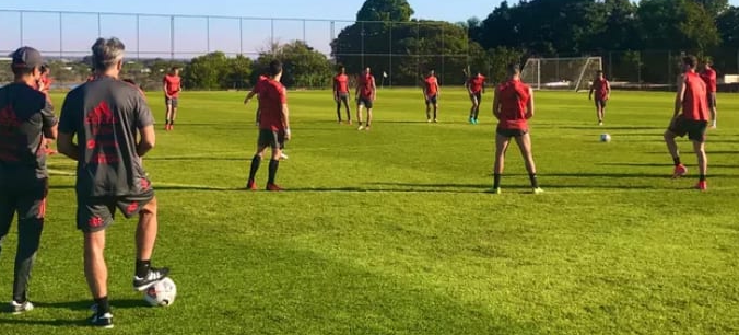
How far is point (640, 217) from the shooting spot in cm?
979

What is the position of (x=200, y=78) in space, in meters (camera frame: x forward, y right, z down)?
(68.78, -14.33, -7.55)

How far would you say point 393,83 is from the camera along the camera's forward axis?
3090 inches

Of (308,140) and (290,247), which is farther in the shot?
(308,140)

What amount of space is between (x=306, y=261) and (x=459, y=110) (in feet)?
95.8

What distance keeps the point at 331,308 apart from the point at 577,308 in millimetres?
1799

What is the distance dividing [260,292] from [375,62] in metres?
72.2

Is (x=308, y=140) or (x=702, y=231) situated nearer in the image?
(x=702, y=231)

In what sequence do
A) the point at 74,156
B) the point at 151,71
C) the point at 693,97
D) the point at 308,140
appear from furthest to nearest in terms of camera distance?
the point at 151,71 > the point at 308,140 > the point at 693,97 > the point at 74,156

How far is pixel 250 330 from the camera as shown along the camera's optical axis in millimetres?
5493

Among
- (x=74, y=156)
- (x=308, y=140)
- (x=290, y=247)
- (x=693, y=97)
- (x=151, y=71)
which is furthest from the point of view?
(x=151, y=71)

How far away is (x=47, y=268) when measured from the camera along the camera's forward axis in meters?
7.11

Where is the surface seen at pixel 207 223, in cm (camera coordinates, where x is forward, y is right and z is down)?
(930, -185, 64)

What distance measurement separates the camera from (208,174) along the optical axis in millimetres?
13817

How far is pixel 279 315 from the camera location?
19.0 feet

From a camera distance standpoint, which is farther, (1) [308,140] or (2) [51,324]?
(1) [308,140]

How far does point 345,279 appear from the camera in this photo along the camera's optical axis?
6.84 meters

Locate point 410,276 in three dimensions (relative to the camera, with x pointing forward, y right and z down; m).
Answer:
(6.99, 0.34, 0.92)

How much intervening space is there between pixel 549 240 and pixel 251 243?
3.02m

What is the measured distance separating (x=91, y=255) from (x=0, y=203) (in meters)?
1.05

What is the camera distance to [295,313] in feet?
19.2

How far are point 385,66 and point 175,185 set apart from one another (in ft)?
218

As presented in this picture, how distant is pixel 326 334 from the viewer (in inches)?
213
